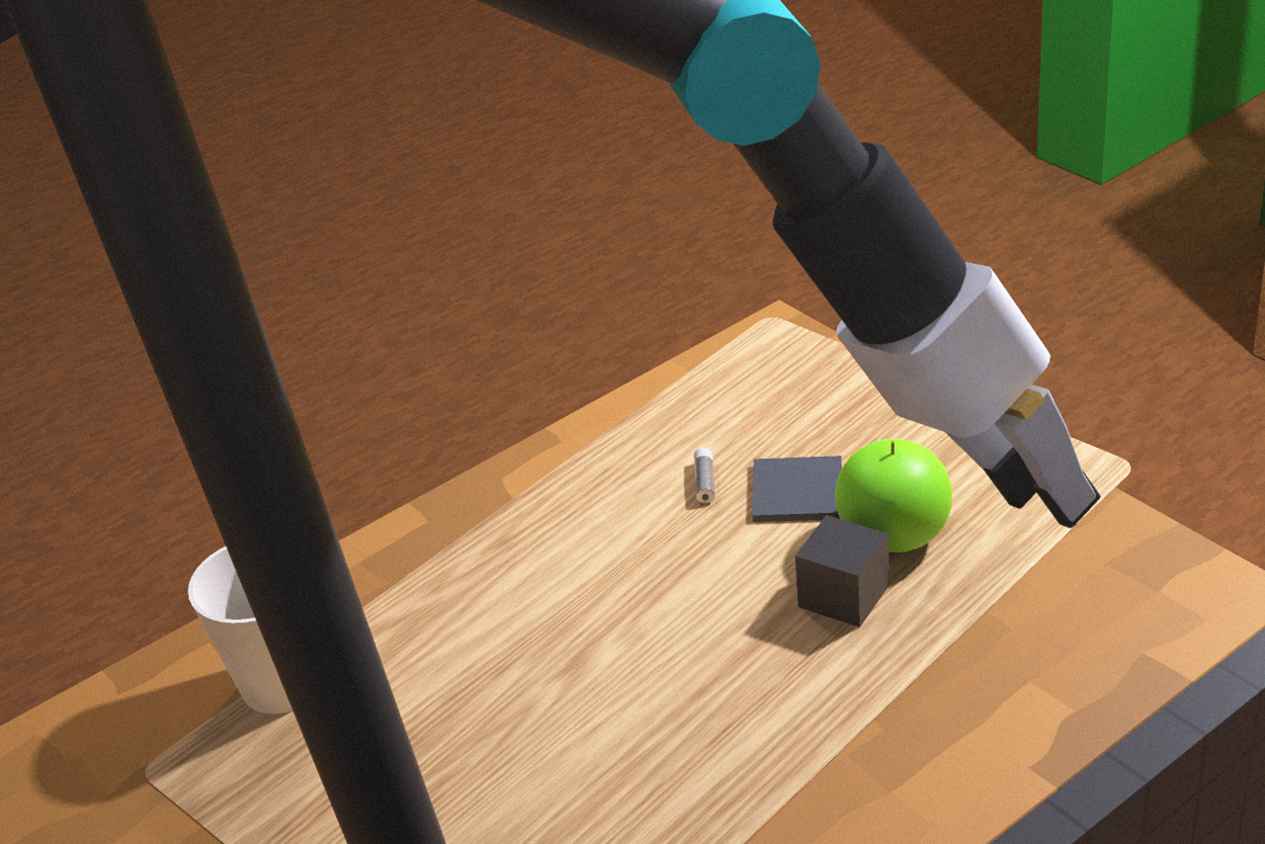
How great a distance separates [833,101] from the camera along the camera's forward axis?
332.8 cm

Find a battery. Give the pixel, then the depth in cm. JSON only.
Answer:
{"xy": [704, 475], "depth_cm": 133.9}

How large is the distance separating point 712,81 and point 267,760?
0.656m

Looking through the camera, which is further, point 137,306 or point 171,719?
point 171,719

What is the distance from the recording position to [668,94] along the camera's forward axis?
3.418m

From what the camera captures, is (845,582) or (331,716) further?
(845,582)

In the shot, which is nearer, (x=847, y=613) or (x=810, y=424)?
(x=847, y=613)

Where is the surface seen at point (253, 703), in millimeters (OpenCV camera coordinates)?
(-252, 187, 1203)

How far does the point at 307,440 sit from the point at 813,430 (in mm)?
1399

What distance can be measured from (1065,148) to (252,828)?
88.17 inches

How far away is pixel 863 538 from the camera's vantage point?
1.216 m

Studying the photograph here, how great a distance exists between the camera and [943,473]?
124.4 centimetres

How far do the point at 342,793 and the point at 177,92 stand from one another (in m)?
0.327

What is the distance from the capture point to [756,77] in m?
0.690

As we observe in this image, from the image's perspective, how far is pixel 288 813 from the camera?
1.134 m

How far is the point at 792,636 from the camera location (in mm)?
1214

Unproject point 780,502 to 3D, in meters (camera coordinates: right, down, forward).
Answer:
(0.108, 0.059, 1.318)

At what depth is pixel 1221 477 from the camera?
2376 millimetres
